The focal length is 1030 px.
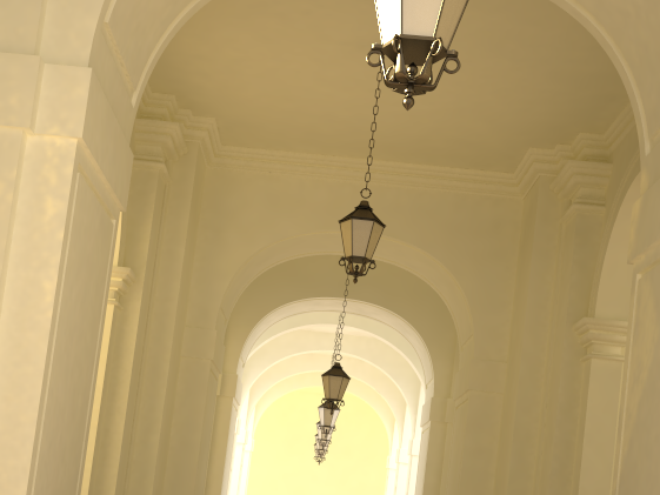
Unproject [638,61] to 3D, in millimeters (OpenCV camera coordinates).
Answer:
(2033, -1201, 7414)

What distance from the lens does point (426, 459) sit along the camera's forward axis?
1842 centimetres

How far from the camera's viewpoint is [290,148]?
14748 mm

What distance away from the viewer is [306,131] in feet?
46.1

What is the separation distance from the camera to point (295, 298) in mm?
19139

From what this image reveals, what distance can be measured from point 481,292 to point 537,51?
4201mm

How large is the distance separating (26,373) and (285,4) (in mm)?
6091

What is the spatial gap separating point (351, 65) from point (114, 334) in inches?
165

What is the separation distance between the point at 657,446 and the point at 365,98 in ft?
24.2

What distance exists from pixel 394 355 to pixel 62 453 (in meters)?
22.1

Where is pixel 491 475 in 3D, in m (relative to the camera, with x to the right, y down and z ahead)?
(2.20, 3.09, 13.97)

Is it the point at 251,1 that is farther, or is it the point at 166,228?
the point at 166,228

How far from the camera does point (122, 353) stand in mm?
12516

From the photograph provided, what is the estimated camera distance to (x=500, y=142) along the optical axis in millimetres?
13814

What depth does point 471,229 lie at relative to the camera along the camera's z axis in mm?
14841

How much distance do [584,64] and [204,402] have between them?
254 inches

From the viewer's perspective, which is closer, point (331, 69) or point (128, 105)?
point (128, 105)

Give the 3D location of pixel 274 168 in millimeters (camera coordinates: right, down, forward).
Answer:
(-794, -1092, 14923)

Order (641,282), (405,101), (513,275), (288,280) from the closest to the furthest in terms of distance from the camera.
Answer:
(405,101)
(641,282)
(513,275)
(288,280)

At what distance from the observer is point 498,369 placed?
1431cm

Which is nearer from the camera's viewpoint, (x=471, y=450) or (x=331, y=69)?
(x=331, y=69)

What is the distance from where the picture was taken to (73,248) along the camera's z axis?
618 centimetres

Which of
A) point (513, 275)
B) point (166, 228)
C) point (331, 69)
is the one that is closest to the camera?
point (331, 69)
